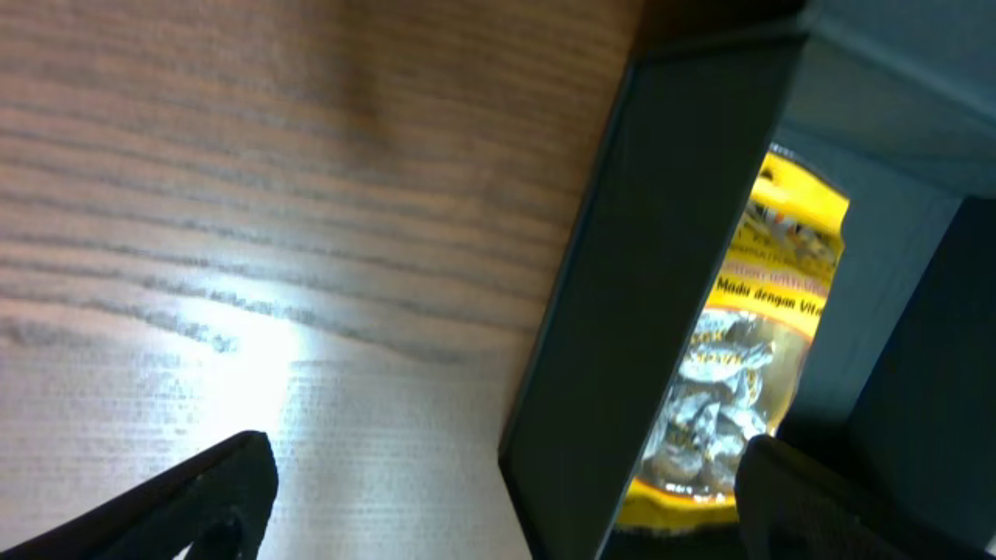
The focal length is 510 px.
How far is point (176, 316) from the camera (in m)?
0.18
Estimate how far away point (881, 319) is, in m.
0.27
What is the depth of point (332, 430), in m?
0.21
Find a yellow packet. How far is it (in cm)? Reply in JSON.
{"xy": [732, 388], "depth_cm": 19.8}
